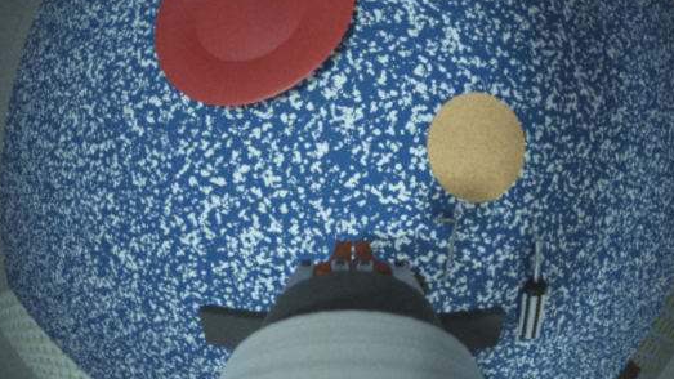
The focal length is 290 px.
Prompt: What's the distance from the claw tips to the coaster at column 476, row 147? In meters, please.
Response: About 0.128m straight-line.

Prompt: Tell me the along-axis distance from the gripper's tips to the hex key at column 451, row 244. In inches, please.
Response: Looks like 2.3in.

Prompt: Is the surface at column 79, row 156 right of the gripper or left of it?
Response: For the surface at column 79, row 156, it's left.

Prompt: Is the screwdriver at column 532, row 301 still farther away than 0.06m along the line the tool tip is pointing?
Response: No

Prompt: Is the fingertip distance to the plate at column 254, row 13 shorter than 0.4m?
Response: Yes

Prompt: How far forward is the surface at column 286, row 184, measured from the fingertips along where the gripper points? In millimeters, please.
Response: Approx. 63mm.

